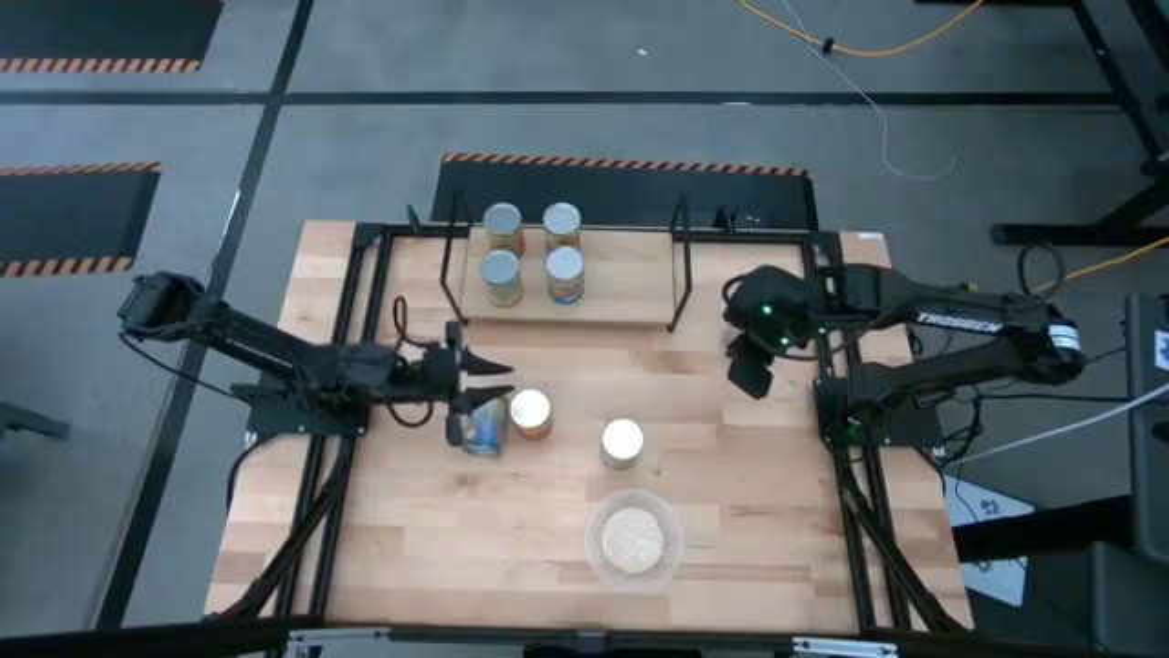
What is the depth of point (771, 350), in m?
0.820
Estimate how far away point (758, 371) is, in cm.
79.9
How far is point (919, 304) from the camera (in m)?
0.675
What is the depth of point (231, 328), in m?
0.748
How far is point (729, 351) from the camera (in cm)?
89.2
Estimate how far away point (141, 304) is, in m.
0.734
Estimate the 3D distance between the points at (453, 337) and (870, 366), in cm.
64.5
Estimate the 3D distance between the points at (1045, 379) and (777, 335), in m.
0.317
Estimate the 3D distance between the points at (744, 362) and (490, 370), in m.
0.365
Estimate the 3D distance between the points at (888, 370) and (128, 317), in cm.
106.4
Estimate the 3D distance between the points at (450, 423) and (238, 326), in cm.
30.0
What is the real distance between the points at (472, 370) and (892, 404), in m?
0.649
